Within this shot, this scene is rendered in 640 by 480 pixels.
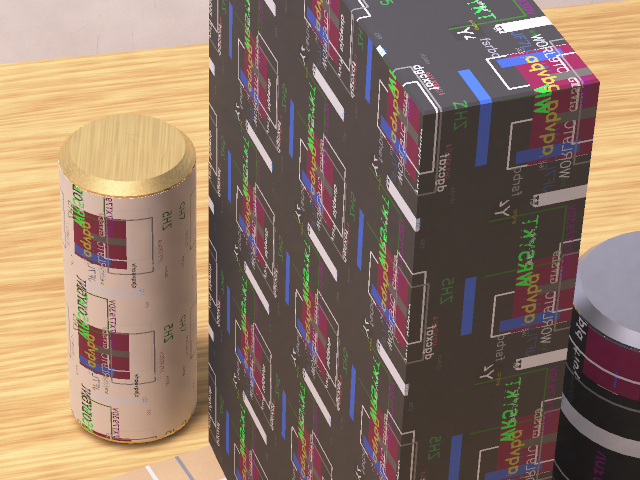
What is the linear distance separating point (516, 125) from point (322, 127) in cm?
9.3

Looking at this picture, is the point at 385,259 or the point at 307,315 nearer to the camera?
the point at 385,259

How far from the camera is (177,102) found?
3.837 ft

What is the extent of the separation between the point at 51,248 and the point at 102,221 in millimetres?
181

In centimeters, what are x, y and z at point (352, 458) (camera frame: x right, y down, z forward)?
(1.1, 7.2, 78.1)

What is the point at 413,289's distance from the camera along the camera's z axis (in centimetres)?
69.2

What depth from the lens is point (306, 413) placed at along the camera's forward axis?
82.3 centimetres

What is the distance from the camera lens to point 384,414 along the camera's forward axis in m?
0.739

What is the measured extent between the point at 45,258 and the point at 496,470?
1.213ft

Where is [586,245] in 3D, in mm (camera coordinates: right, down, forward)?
(123, 3, 1087)

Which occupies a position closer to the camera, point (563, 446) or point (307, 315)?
point (307, 315)

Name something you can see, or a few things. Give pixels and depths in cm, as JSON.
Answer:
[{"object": "can", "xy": [130, 276], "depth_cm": 91.2}]

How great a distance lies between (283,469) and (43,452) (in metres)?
0.141

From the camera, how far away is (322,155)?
74.8 cm

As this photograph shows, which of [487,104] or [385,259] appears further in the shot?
[385,259]

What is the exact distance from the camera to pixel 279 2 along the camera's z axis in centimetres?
76.0

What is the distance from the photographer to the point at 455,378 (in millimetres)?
720

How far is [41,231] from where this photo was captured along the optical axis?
1083 millimetres
